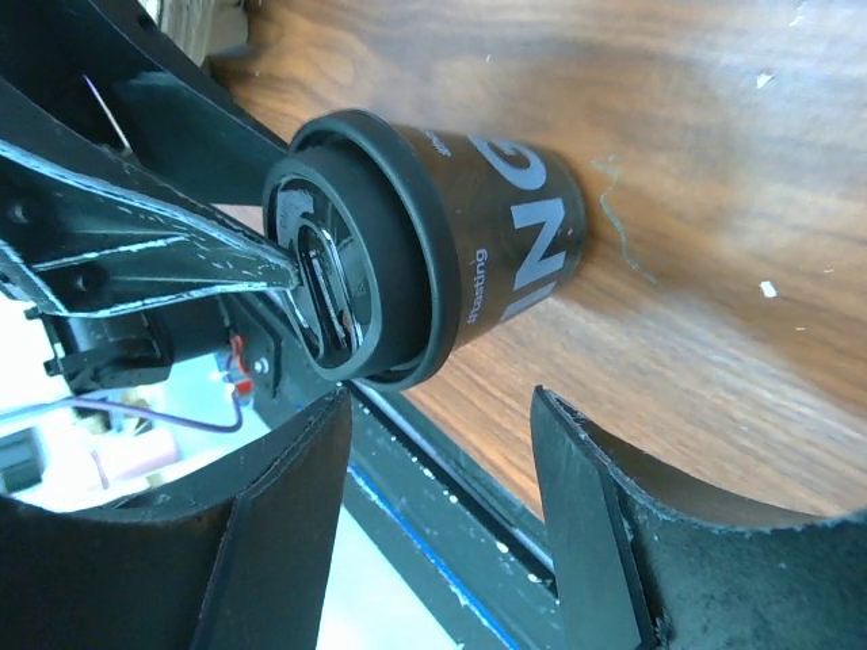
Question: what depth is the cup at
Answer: Around 5.5 inches

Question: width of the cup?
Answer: Around 4.2 inches

